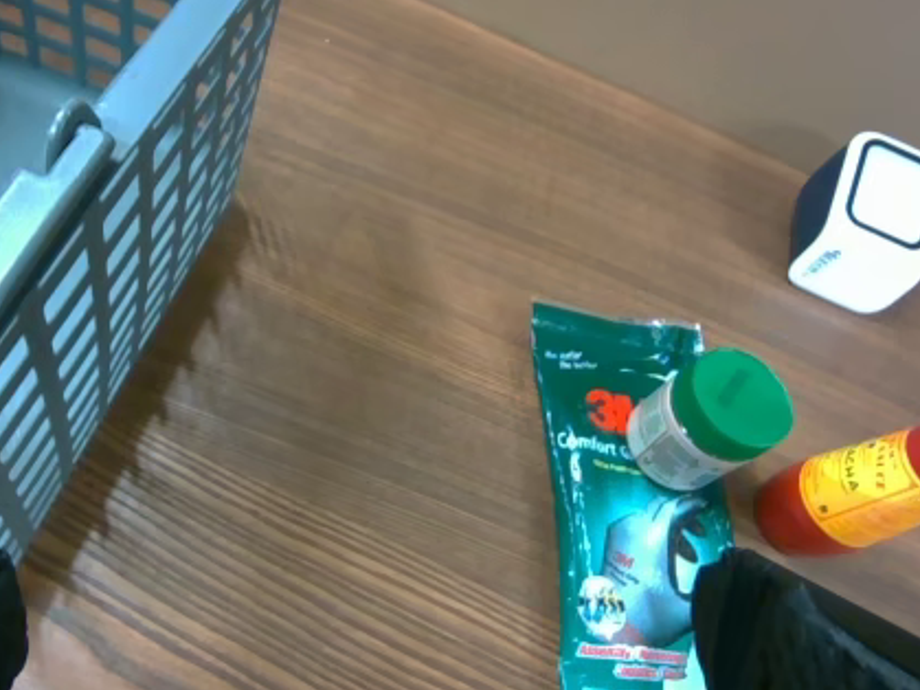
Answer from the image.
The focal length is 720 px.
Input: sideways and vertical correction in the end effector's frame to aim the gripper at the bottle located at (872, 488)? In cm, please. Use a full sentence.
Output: To line the gripper up with the bottle located at (872, 488) in its own frame, it should move 29.0 cm right and 18.6 cm down.
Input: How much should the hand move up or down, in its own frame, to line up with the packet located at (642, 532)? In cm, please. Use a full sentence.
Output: The gripper's vertical error to the packet located at (642, 532), expressed in its own frame, is 23.8 cm down.
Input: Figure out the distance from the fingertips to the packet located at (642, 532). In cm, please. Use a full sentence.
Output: From the fingertips, the distance to the packet located at (642, 532) comes to 40.5 cm.
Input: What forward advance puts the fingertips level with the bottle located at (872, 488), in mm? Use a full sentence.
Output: The approach-axis offset between the TCP and the bottle located at (872, 488) is 257 mm.
